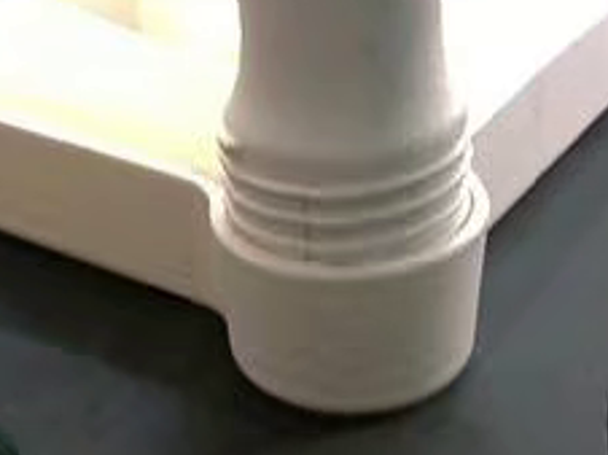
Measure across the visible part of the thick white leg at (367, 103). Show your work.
Actual span ≈ 3.9 cm
Opposite edges: (230, 103), (461, 103)
Span in pixels = 461 - 230 = 231 px
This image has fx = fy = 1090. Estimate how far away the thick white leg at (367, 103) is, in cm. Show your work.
Depth = focal length * actual span / span in pixels = 1090 * 3.9 / 231 = 18.4 cm
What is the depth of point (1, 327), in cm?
23.7
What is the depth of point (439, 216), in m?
0.19
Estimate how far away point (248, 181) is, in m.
0.18
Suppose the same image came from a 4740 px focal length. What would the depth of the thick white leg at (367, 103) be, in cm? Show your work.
Depth = focal length * actual span / span in pixels = 4740 * 3.9 / 231 = 80.0 cm
